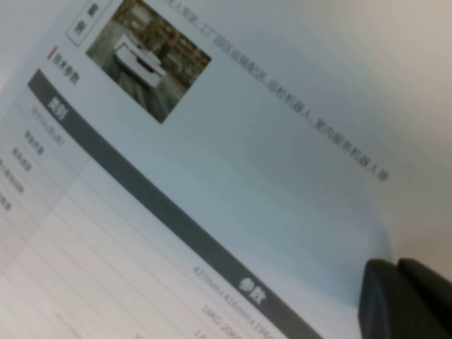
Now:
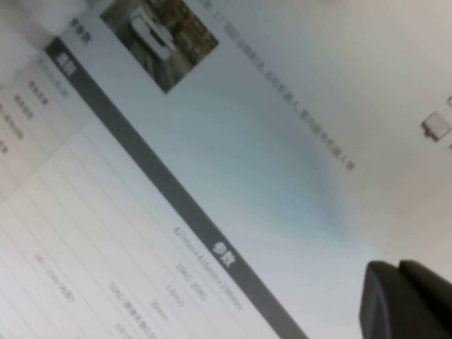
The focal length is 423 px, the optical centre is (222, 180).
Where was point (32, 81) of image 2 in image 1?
[27, 131]
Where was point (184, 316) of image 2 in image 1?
out of view
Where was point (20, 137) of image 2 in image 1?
[21, 191]
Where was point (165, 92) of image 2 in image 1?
[160, 121]
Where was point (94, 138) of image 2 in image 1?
[96, 183]
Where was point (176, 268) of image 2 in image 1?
[201, 311]
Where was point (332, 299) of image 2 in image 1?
hidden
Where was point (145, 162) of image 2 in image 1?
[152, 200]
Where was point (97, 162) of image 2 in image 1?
[103, 207]
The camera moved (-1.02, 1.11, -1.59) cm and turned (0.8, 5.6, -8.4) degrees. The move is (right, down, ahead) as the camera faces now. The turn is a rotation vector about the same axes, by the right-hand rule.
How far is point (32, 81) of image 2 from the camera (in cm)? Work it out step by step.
Match in image 1: (27, 131)
Lens distortion: small
With the camera's turn undone = (27, 131) rotated by (-0.8, -5.6, 8.4) degrees = (-16, 102)
Parallax in x = -16 - 32 = -48 px
Pixels from centre = -16 - 222 = -238 px
Depth = (focal length * move right - pixels from centre * move ahead) / parallax = (423 * (-1.02) - (-238) * (-1.59)) / (-48) = (-431.46 - 378.42) / (-48) = -809.88 / (-48) = 16.9 cm
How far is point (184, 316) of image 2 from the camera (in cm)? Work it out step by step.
Match in image 1: out of view, so can't triangulate
Estimated depth ~ 15.4 cm
